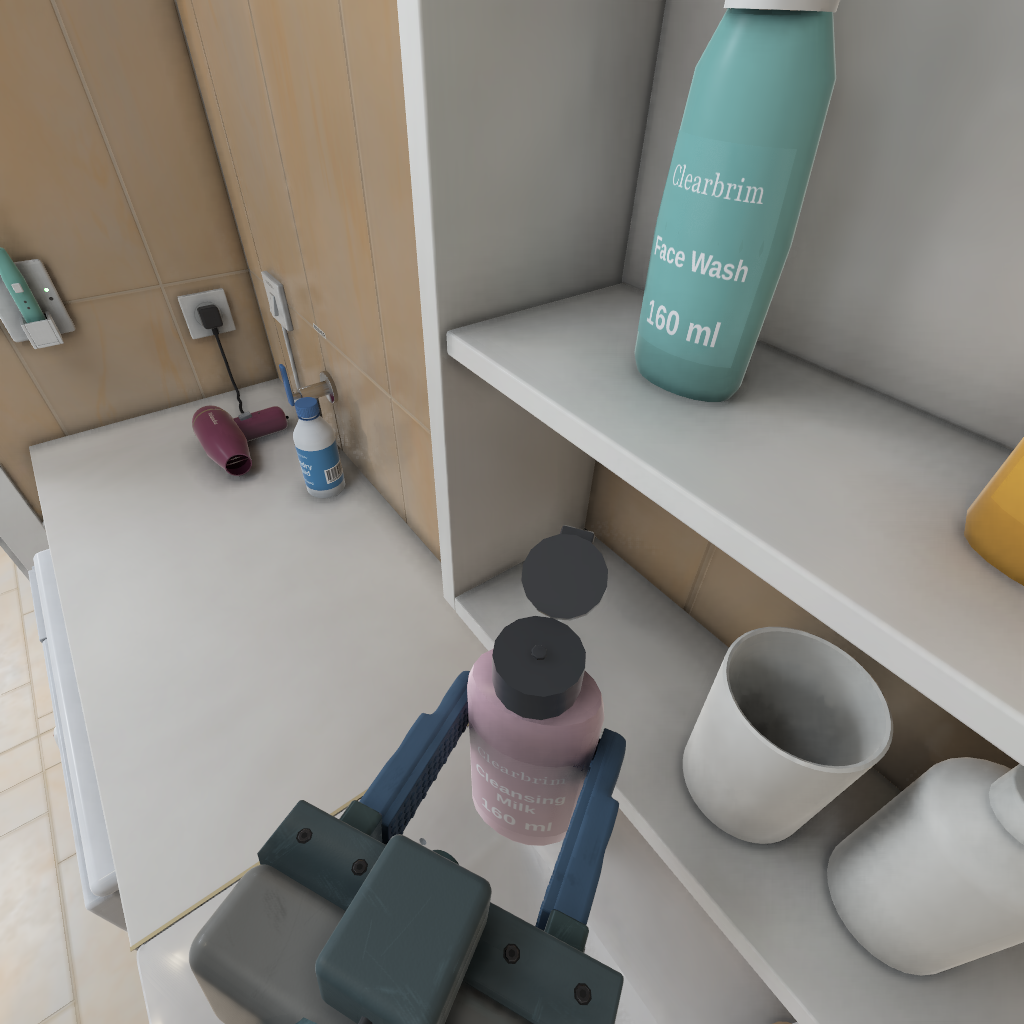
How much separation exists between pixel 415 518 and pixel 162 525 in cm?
41.1

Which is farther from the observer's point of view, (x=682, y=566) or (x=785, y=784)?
(x=682, y=566)

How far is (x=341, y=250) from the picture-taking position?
2.315 ft

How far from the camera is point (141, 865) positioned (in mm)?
547

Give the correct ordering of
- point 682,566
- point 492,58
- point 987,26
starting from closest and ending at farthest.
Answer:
point 987,26
point 492,58
point 682,566

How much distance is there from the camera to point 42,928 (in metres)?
1.221

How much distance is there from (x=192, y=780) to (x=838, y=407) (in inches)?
27.44

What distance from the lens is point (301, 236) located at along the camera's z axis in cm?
80.1

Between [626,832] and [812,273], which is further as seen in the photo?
[626,832]

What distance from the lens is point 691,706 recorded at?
1.236ft

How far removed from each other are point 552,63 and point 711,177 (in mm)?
112

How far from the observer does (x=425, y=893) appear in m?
0.146

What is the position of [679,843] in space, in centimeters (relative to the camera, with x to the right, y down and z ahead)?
(9.4, 18.6, 31.4)

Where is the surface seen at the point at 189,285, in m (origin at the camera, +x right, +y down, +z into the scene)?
(-0.612, -0.430, 1.060)

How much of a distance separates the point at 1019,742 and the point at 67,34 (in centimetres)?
125.0

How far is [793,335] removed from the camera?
0.921 feet

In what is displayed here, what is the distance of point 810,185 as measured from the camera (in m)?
0.249

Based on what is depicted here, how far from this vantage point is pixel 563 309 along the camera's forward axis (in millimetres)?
322

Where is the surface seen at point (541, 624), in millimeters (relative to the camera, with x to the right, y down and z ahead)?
(11, 43, 212)

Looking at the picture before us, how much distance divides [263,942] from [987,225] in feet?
1.095

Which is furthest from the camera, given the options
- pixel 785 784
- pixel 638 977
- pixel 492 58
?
pixel 638 977

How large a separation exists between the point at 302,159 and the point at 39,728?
170.9 cm

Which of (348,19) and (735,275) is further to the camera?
(348,19)
